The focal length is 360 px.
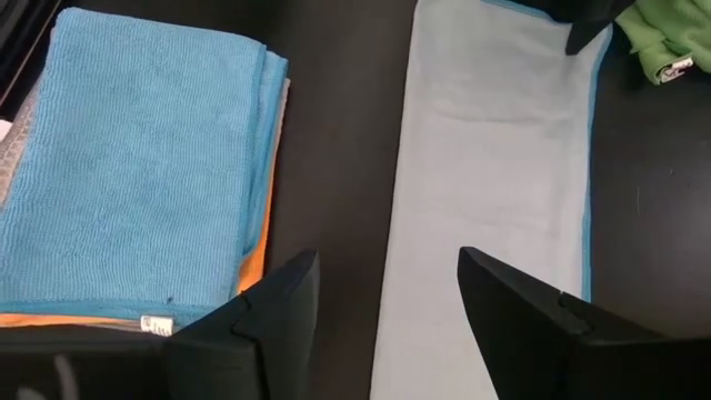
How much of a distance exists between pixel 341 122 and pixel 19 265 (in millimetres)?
236

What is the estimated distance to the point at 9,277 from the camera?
0.706 ft

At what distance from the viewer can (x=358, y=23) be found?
1.051ft

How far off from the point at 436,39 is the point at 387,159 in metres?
0.12

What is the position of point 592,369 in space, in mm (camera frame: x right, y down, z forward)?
(36, 25, 54)

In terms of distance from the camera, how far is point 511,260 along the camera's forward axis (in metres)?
0.30

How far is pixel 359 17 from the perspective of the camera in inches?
12.66

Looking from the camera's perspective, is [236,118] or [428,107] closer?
[236,118]

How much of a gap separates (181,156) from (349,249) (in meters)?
0.14

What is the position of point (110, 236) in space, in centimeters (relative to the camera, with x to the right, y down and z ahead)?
(-16.2, 2.1, 23.2)

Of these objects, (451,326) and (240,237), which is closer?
(240,237)

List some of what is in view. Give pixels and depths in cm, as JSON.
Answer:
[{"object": "yellow-orange towel", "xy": [254, 267], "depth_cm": 25.0}, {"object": "bright blue towel", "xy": [134, 167], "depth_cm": 24.2}]

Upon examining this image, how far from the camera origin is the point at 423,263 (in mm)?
289

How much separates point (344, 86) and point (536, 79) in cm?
17.8

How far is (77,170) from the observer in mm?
233

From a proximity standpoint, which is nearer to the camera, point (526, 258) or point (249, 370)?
point (249, 370)

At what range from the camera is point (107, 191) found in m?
0.24

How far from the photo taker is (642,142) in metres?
0.33
